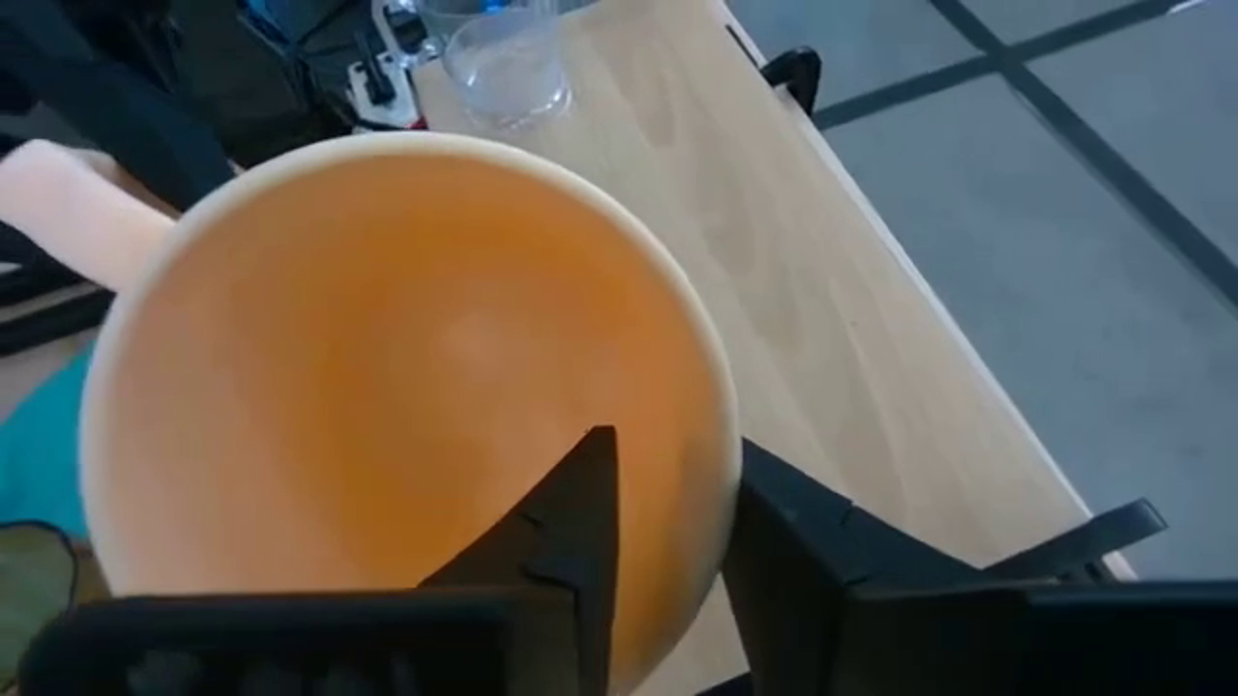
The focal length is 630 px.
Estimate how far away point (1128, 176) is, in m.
1.521
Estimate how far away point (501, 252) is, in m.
0.116
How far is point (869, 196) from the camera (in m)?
1.552
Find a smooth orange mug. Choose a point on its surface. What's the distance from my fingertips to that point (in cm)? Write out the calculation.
Where the fingertips would meet: pixel (677, 453), depth: about 10.9 cm
Smooth orange mug: pixel (387, 368), depth: about 13.1 cm
Forward = object depth - fingertip depth = 13.1 - 10.9 = 2.2 cm
Right of the fingertips: about -5.8 cm
Down from the fingertips: about -1.4 cm
Total distance = sqrt(forward^2 + right^2 + down^2) = sqrt(2.2^2 + (-5.8)^2 + (-1.4)^2) = 6.4 cm
